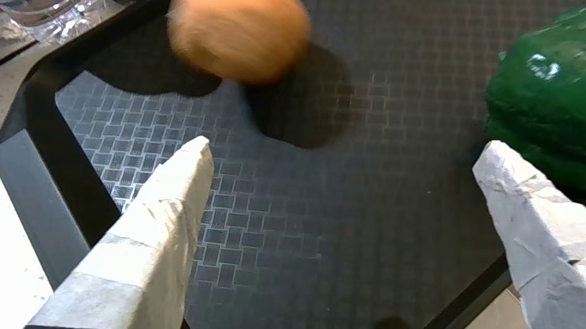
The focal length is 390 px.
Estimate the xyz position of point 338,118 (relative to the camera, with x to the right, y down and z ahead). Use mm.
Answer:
(30, -30, 255)

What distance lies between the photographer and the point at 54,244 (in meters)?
0.21

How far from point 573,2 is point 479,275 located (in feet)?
0.70

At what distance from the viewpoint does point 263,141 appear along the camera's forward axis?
257mm

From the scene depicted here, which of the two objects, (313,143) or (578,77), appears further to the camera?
(313,143)

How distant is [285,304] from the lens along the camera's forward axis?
20.9 centimetres

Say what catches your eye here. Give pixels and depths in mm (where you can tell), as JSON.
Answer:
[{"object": "orange-tan bread", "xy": [238, 21]}, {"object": "black tray", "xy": [301, 253], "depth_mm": 220}]

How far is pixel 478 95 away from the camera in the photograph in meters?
0.25

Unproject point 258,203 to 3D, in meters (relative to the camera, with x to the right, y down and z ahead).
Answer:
(-0.021, 0.023, 0.238)

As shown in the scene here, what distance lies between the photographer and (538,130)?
0.18 m

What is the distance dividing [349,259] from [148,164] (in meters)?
0.14

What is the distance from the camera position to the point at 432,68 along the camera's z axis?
0.26 m

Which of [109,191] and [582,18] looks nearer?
[582,18]

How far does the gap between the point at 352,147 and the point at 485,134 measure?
8.1cm

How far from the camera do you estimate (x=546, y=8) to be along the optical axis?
0.887 feet

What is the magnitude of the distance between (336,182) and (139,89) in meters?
0.16

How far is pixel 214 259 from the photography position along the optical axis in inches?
8.89
